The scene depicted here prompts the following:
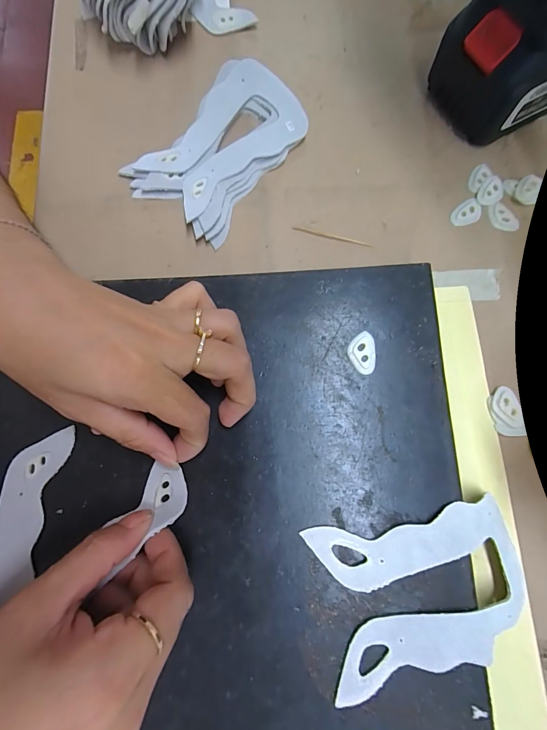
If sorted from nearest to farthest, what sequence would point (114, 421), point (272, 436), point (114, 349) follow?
1. point (114, 349)
2. point (114, 421)
3. point (272, 436)

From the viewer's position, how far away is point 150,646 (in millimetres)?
133

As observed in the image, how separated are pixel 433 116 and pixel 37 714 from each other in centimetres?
40.9

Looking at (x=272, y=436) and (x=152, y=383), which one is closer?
(x=152, y=383)

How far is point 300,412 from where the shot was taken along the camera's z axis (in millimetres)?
201

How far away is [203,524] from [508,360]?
222 millimetres

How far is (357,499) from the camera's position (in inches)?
7.46

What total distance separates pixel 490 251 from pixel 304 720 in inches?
12.01

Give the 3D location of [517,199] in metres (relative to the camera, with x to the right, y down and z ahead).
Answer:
(0.181, -0.122, 0.248)

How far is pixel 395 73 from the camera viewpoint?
28.2 centimetres

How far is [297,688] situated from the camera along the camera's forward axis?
172 mm

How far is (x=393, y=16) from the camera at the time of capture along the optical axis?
0.950 ft

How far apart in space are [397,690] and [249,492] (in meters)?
0.12

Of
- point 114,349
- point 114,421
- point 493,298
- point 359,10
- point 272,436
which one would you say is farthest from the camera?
point 359,10

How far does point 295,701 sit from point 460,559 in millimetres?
111

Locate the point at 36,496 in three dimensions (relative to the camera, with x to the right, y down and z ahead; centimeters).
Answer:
(-13.5, 7.5, 19.1)

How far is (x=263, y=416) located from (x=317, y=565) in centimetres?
8.5

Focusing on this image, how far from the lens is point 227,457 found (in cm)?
19.6

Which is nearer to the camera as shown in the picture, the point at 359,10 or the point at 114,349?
the point at 114,349

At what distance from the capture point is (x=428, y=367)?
0.20 m

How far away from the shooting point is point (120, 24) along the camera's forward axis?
0.26 m

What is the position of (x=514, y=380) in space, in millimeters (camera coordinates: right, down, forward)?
(159, 10, 222)
